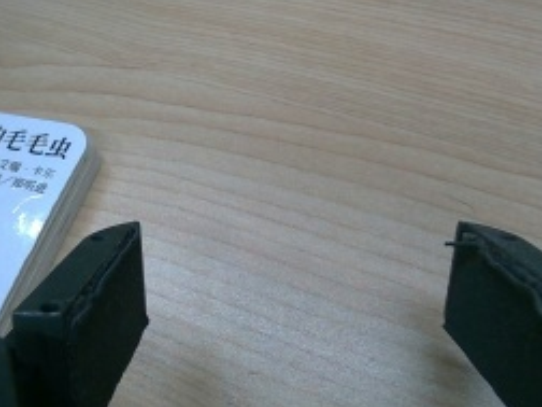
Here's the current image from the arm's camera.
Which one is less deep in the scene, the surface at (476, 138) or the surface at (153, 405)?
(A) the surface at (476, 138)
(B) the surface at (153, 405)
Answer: (B)
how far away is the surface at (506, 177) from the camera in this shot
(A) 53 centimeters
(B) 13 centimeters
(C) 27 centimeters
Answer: (B)
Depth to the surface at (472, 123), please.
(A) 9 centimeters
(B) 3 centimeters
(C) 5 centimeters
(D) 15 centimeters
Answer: (D)
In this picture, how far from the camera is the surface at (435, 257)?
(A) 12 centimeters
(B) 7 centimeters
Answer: (A)
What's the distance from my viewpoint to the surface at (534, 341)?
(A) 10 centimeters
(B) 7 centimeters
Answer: (B)
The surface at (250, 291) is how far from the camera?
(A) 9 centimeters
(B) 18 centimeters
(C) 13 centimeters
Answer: (C)
